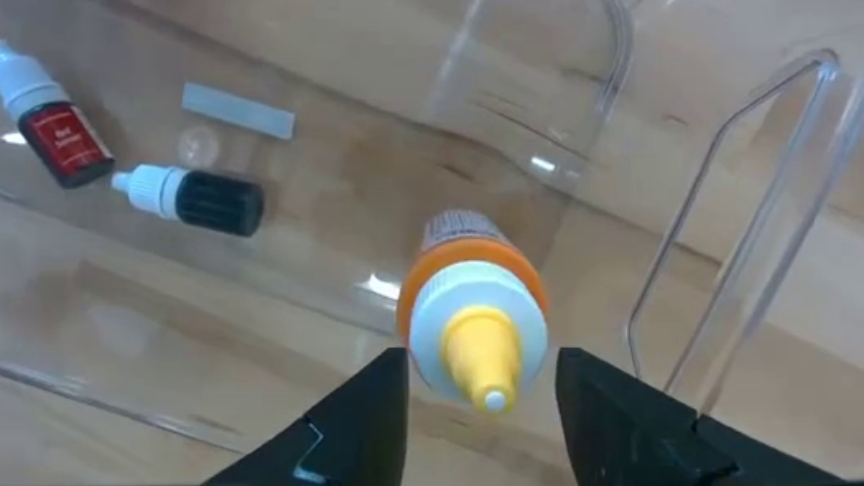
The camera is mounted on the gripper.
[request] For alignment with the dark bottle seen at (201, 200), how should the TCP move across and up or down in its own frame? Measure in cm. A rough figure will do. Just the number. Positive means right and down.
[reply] -9, -2
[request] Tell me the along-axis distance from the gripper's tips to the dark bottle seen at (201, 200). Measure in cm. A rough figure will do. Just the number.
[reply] 8
